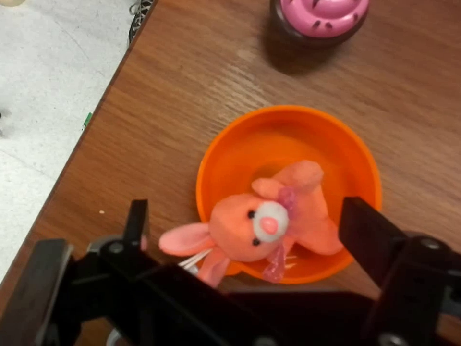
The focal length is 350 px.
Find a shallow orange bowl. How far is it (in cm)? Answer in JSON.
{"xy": [283, 122], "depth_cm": 19.1}
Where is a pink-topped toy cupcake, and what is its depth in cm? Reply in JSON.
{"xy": [324, 19], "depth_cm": 17.3}
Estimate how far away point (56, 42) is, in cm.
103.6
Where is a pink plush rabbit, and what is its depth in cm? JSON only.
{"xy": [237, 226], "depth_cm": 16.5}
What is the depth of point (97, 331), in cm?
21.1
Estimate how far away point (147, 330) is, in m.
0.096
